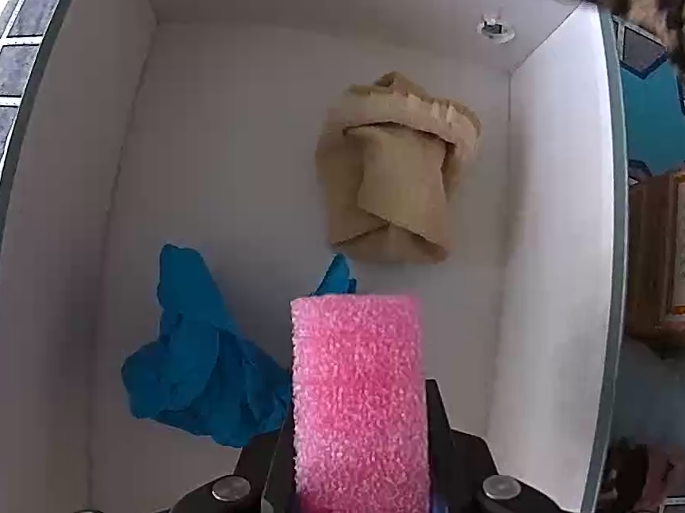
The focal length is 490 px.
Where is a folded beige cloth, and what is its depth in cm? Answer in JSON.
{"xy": [394, 170], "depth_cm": 19.7}
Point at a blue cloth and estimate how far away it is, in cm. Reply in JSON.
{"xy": [192, 359], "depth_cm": 16.6}
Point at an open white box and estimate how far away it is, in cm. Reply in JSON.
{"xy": [74, 226], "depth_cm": 17.0}
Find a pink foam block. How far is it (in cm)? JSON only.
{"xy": [364, 446], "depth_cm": 7.9}
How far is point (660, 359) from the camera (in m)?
0.206
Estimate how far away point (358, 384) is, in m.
0.081
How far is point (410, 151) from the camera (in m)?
0.196
